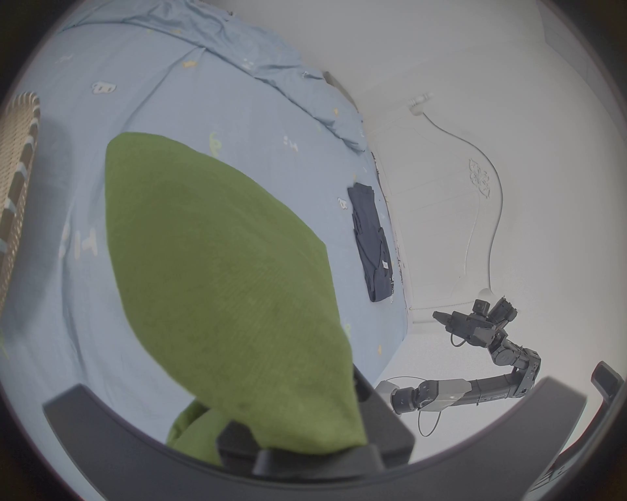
The point at (428, 274) has a depth from the camera of 77.9cm.
The camera depth at the point at (418, 227) is 83.1cm.
The range from the camera to the point at (322, 157) is 48.0cm.
In the real scene, the point at (418, 227) and the point at (322, 157) are separated by 66.8cm, point to point.
From where the picture was taken, the point at (393, 396) is about 40.2cm away.
The point at (394, 277) has a depth from the camera of 75.7cm.
The distance from the camera to the point at (462, 219) is 67.4cm.
Between the point at (393, 396) and the point at (419, 282), the distance is 59.0cm.
